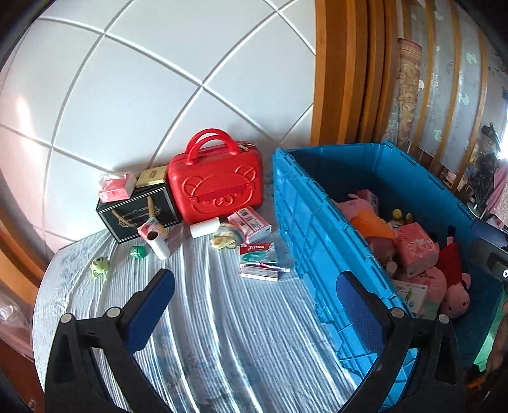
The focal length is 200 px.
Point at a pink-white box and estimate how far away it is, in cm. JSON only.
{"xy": [250, 224], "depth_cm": 60.6}
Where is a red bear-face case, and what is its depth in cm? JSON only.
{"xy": [216, 187], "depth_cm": 58.6}
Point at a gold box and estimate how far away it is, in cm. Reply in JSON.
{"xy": [152, 176], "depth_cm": 58.1}
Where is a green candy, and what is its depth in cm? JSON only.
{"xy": [138, 252], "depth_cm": 56.0}
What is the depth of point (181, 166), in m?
0.531
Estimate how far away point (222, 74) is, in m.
0.534
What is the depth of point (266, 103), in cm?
67.4
